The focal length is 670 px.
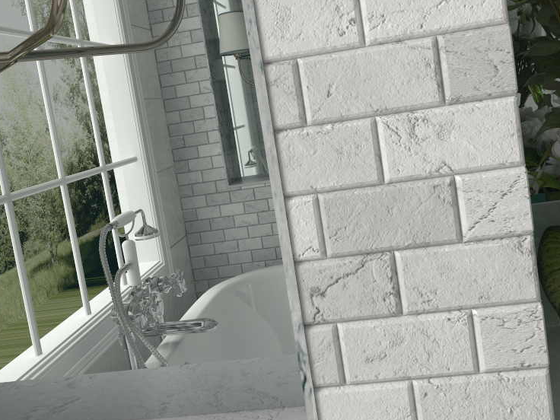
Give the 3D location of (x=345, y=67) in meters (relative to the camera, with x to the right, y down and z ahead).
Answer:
(0.06, -0.14, 0.64)

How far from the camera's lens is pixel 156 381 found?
92cm

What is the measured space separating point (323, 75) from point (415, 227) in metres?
0.17

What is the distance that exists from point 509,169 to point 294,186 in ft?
0.68

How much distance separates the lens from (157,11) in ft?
2.74

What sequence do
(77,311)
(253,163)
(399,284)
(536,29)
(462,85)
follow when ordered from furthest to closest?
(536,29) > (77,311) > (253,163) > (399,284) > (462,85)

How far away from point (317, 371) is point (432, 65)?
326mm

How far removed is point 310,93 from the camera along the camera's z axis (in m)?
0.65

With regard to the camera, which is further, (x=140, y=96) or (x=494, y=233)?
(x=140, y=96)

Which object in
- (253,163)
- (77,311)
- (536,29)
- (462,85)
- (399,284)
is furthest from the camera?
(536,29)

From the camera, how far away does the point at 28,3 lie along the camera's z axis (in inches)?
33.6

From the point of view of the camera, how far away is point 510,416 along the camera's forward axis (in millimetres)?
682

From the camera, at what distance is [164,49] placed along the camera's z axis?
84 centimetres

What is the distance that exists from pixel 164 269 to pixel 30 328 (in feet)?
0.70

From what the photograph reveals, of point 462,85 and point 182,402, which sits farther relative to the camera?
point 182,402

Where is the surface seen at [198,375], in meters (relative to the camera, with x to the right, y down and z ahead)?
(-0.11, 0.22, 0.92)

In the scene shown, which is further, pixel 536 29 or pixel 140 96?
pixel 536 29

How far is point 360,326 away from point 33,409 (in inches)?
20.9

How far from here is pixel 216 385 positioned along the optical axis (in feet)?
3.00

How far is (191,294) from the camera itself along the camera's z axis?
90 cm

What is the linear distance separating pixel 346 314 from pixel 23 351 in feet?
1.65

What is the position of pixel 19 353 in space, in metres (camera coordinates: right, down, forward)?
(-0.36, 0.20, 0.94)

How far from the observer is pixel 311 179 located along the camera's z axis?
665 millimetres
